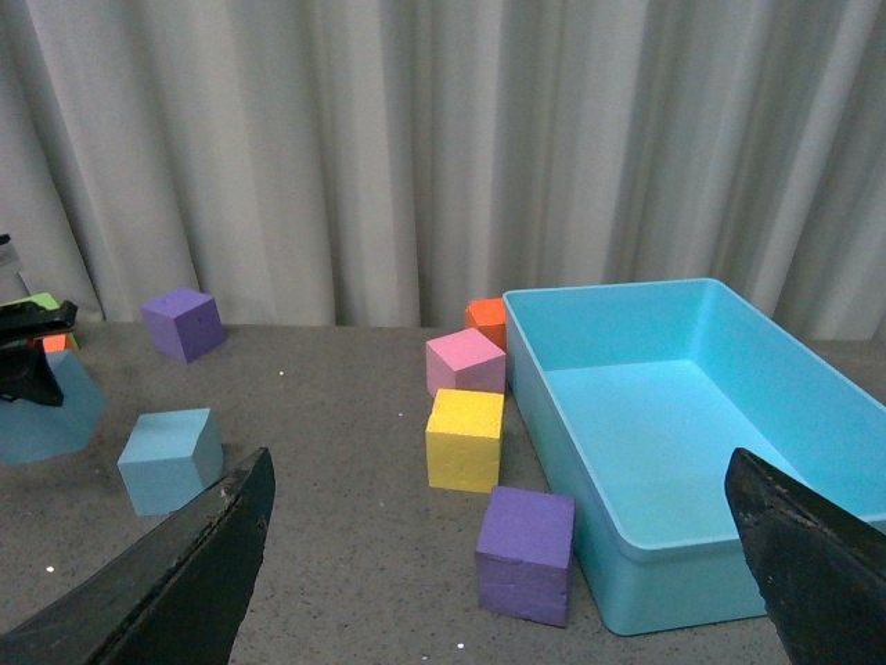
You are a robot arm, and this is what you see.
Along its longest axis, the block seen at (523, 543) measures 3.2in.
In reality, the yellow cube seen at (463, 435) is 2.3in wide.
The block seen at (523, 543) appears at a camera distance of 13.8in.
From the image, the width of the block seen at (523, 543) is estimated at 2.3in.
